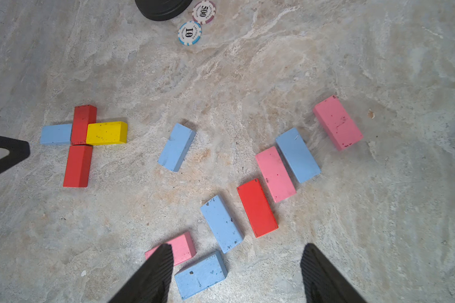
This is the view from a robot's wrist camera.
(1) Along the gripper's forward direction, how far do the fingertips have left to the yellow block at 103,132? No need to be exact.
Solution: Around 22 centimetres
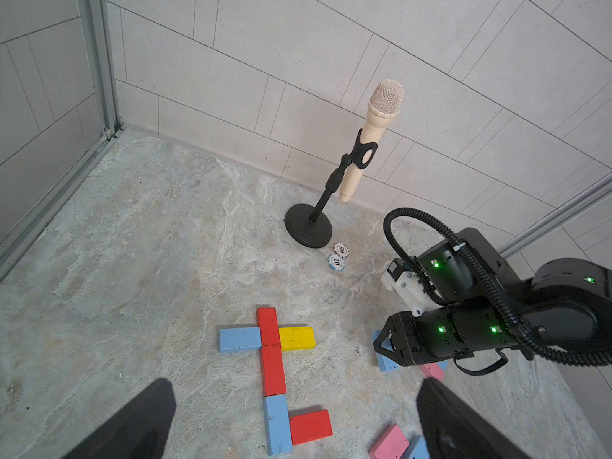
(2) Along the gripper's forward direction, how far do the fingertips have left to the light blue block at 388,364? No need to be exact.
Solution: Around 24 centimetres
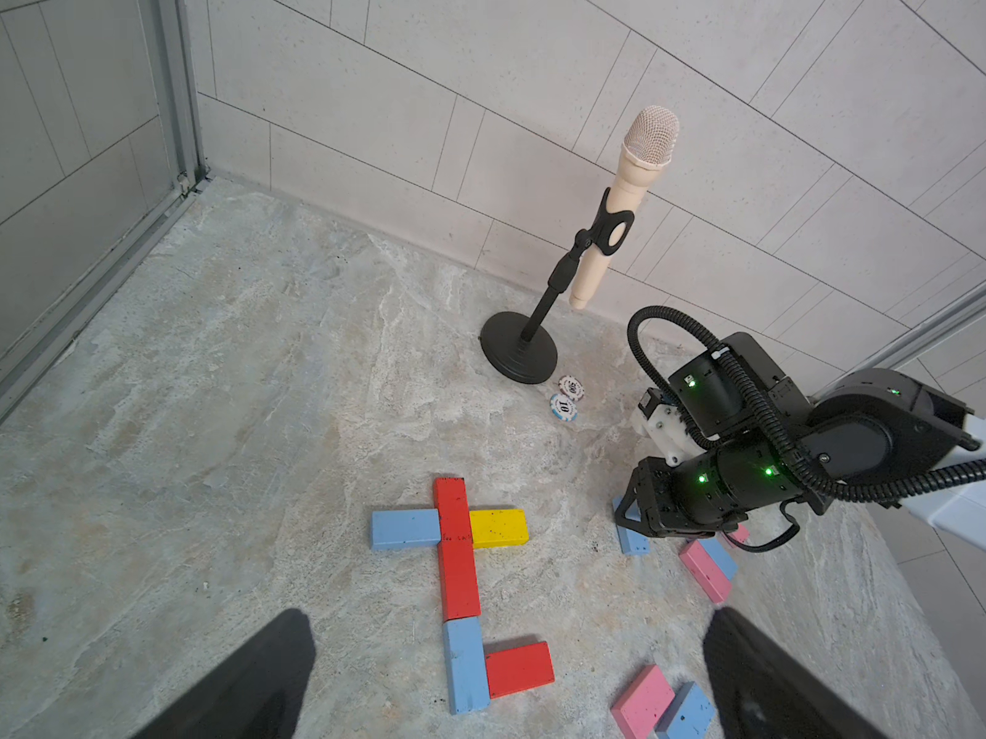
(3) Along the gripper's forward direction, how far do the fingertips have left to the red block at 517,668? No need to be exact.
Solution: Around 14 centimetres
